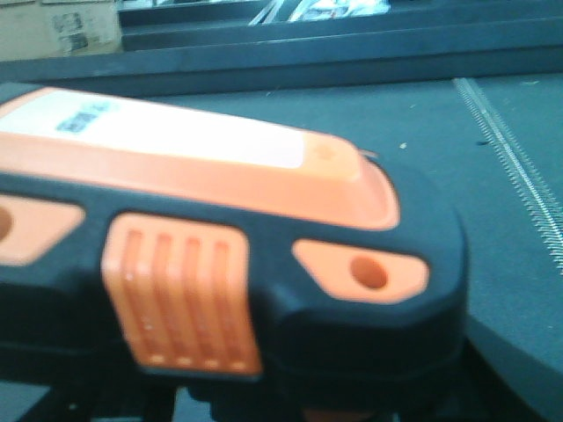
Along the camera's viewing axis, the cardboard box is 30.9 inches out.
